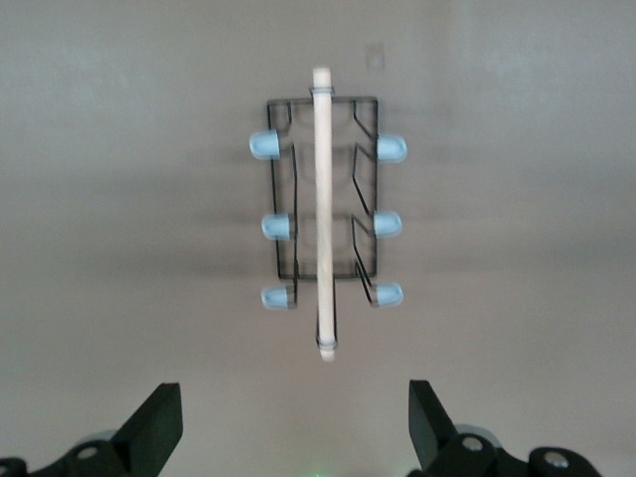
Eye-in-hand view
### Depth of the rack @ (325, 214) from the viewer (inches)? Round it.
12 inches

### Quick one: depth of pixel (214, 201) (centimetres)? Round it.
49 centimetres

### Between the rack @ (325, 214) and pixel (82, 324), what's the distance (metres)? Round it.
0.44 metres

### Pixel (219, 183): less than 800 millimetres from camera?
yes

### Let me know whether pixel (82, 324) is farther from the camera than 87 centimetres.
no

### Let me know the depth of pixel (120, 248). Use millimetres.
511 millimetres

